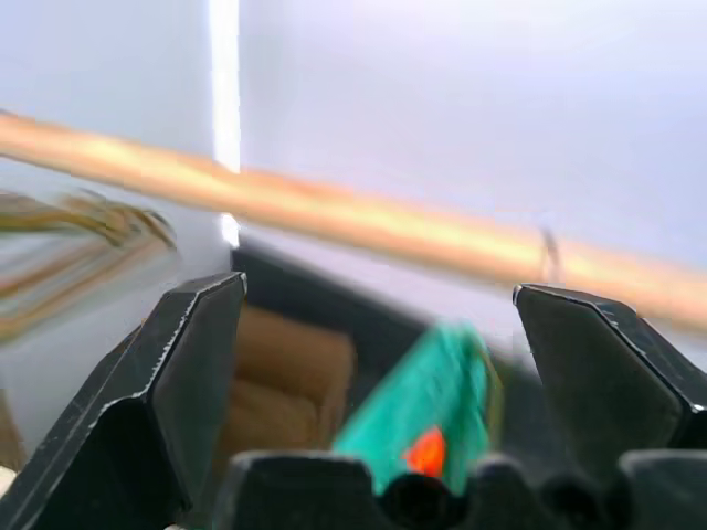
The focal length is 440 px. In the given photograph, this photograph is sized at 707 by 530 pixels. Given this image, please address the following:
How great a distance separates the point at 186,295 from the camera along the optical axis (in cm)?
7.8

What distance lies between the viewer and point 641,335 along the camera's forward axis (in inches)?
2.78

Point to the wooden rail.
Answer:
(363,226)

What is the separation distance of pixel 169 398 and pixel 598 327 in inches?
2.80

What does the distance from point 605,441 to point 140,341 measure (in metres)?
0.077

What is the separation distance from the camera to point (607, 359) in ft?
0.240

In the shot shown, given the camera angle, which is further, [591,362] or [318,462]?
[591,362]

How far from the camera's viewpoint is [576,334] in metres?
0.082

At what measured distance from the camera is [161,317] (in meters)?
0.072

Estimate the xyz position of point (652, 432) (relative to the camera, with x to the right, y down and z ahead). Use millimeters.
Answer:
(44, 25, 64)

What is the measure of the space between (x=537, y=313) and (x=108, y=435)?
0.083m

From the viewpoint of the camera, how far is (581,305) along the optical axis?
0.081m

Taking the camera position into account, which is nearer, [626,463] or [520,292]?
[626,463]

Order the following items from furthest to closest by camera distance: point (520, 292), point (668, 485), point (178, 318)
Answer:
point (520, 292)
point (178, 318)
point (668, 485)

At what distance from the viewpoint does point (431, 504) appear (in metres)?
0.061

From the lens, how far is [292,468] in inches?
2.09

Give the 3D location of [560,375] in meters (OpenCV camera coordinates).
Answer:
(0.040, 0.023, 0.085)

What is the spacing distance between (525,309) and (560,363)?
0.68 inches
